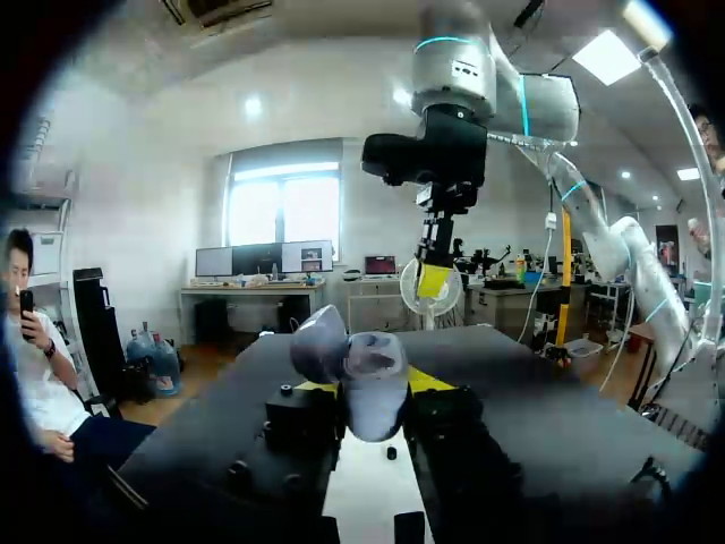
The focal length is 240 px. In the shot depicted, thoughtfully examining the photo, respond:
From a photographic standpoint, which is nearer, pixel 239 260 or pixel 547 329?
pixel 547 329

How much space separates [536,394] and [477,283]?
1527 millimetres

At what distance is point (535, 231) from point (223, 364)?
394.9 cm

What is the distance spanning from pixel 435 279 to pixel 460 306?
6.130ft

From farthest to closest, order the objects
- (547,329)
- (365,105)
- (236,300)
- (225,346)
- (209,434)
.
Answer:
(236,300)
(225,346)
(365,105)
(547,329)
(209,434)

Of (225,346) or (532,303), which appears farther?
(225,346)

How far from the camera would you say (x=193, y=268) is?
232.8cm

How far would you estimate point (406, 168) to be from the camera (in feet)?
0.646

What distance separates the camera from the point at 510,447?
0.186 metres

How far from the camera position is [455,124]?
0.175 m

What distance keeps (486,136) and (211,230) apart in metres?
3.334

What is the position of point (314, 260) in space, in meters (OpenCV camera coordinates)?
(-0.618, -0.178, 2.451)

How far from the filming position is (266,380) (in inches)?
14.82

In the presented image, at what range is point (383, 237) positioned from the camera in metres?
2.718

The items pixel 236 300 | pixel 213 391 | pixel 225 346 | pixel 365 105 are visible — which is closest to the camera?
pixel 213 391

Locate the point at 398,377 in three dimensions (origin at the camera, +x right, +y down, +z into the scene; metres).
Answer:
(0.009, 0.038, 0.083)

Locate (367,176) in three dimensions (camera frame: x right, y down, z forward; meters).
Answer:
(-0.068, -1.216, 2.700)

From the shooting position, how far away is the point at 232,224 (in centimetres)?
273.6

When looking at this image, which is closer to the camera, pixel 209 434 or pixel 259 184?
pixel 209 434

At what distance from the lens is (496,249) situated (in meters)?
2.675

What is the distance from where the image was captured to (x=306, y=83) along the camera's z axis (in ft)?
5.253

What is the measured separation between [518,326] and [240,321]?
288.8 cm

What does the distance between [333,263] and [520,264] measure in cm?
186.7
